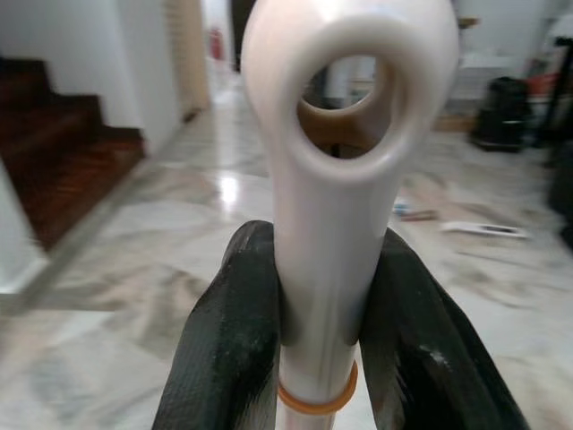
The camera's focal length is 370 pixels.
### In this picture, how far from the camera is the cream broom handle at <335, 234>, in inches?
2.4 in

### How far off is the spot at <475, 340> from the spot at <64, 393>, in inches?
42.8 in

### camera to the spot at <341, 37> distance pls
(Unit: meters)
0.069 m

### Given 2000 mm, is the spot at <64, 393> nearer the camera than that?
Yes

